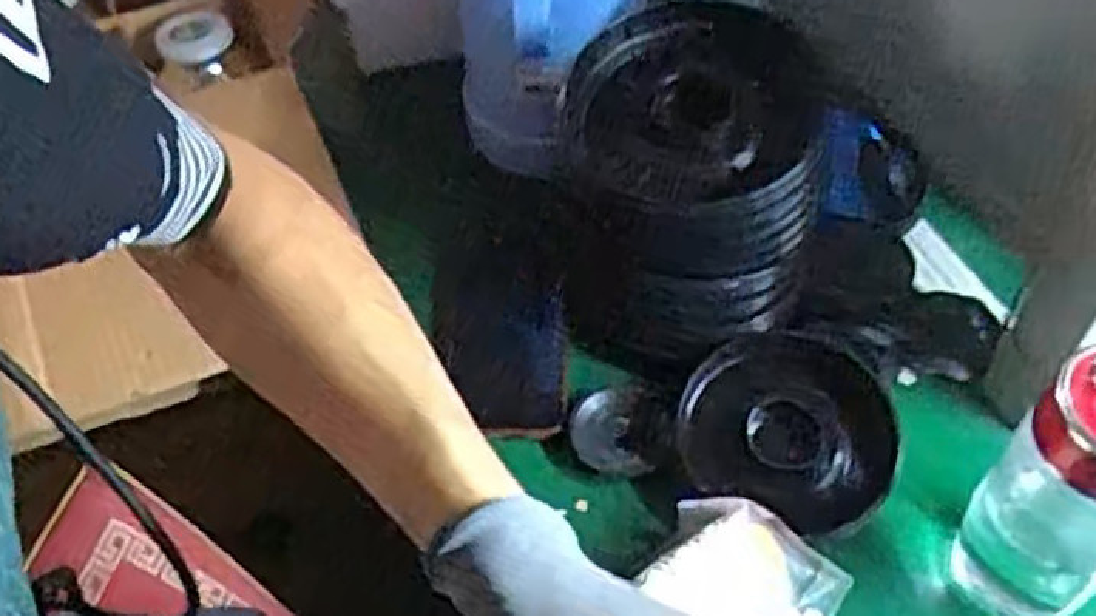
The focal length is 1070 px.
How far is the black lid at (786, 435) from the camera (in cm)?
60.7
